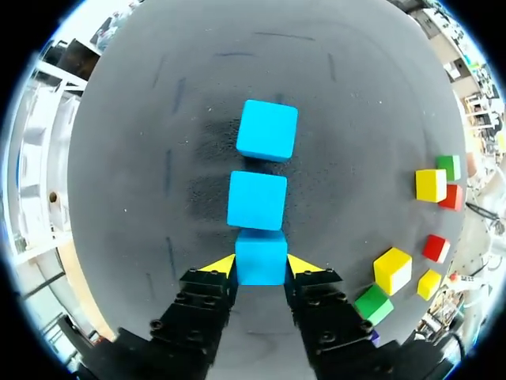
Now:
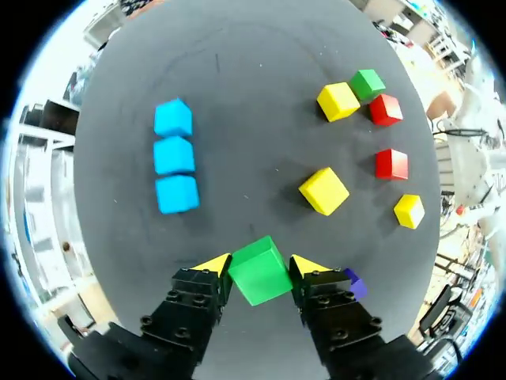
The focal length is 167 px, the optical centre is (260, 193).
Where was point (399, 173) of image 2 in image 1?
[440, 259]
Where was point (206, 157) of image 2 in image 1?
[296, 206]
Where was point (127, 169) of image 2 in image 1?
[155, 172]
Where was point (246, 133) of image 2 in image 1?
[351, 189]
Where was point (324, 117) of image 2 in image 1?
[414, 193]
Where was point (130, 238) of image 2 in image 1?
[145, 263]
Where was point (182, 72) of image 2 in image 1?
[276, 54]
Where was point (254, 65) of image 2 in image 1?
[372, 97]
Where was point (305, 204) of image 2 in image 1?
[370, 275]
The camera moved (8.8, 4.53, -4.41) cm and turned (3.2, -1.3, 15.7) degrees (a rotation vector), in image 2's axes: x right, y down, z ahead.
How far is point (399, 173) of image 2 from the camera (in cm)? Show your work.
In image 1: (440, 259)
Lens distortion: too large to triangulate
Depth by eye: about 13.2 cm
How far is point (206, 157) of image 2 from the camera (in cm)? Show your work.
In image 1: (296, 206)
Lens distortion: small
Corrected for the turn = (296, 206) rotated by (-3.2, 1.3, -15.7) degrees = (304, 205)
Disparity in x = 304 - 206 = 98 px
Pixels from centre = 304 - 260 = 44 px
Depth = (focal length * move right - pixels from centre * move ahead) / disparity = (167 * 8.8 - 44 * (-4.41)) / 98 = (1469.6 - (-194.04)) / 98 = 1663.64 / 98 = 17.0 cm
